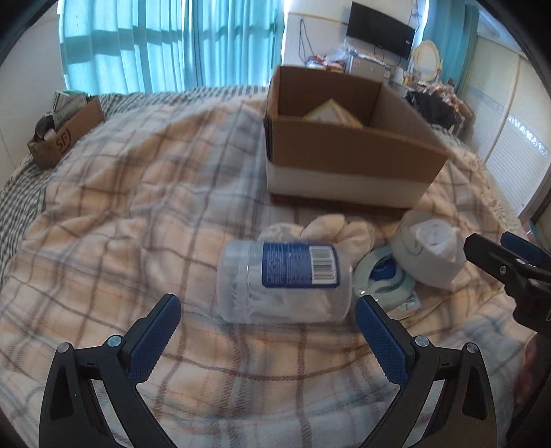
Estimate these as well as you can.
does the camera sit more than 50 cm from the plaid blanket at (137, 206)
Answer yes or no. no
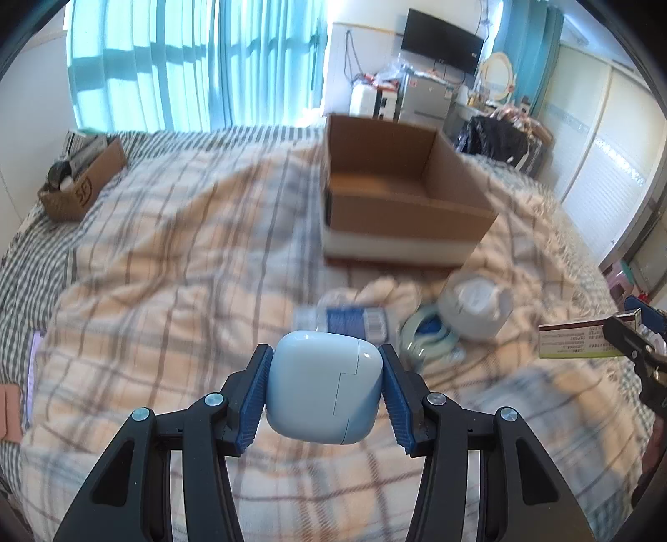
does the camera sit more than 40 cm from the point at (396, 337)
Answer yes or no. no
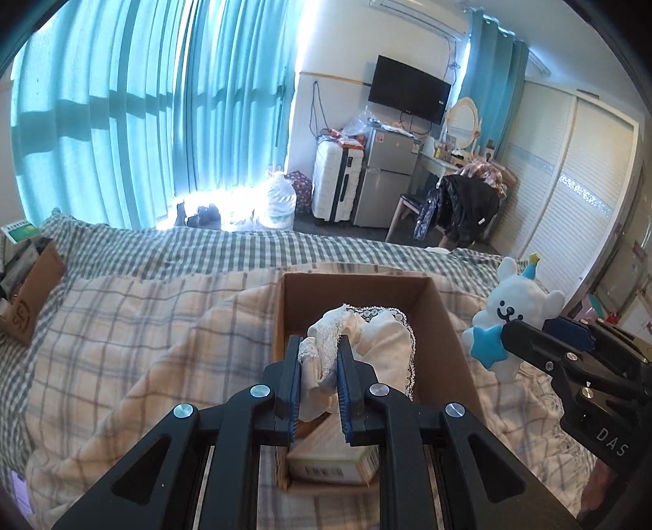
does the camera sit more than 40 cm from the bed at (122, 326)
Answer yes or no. no
